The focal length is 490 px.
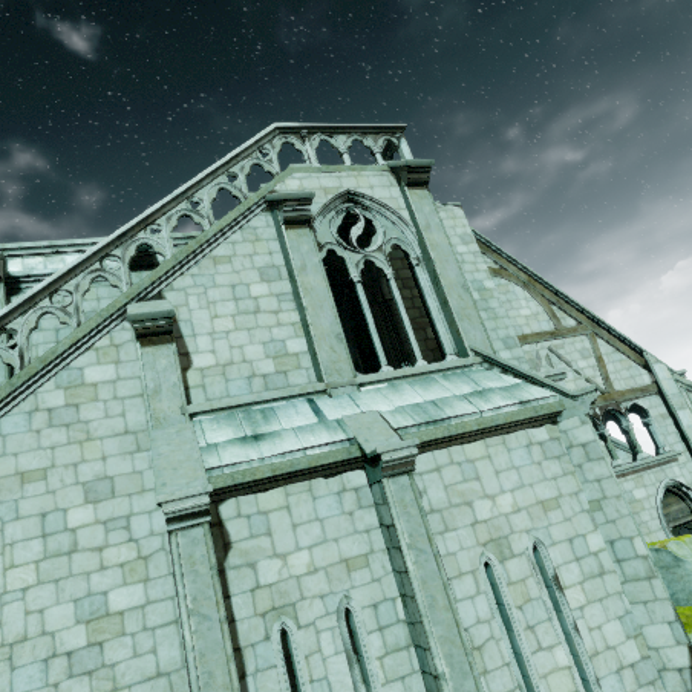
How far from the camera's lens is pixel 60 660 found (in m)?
6.47

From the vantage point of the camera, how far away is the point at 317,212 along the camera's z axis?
1087cm

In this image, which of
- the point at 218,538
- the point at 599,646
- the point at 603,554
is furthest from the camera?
the point at 603,554

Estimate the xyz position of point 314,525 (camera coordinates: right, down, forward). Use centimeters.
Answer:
(-49, 273, 731)

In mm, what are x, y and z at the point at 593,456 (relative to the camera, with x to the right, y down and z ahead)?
(4410, 2005, 9037)

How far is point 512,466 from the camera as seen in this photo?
8770 mm

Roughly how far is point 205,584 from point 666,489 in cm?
1446

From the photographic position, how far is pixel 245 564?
268 inches

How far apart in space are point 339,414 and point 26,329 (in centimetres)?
557

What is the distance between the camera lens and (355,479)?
780 cm

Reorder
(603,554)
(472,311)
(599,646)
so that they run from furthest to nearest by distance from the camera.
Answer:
1. (472,311)
2. (603,554)
3. (599,646)

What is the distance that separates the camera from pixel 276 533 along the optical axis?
280 inches

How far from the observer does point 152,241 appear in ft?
31.2

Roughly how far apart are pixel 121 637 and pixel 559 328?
14.6m

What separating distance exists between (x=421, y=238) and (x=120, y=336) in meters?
6.77

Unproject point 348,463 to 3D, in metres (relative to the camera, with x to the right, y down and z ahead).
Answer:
(0.02, 1.87, 7.75)

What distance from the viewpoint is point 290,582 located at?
688 centimetres

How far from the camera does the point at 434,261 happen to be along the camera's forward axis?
1102cm

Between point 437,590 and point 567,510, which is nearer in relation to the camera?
point 437,590

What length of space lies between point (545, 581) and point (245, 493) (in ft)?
17.1

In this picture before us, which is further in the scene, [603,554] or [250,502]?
[603,554]

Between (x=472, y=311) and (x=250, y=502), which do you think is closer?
(x=250, y=502)

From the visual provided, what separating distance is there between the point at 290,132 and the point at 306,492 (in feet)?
28.0
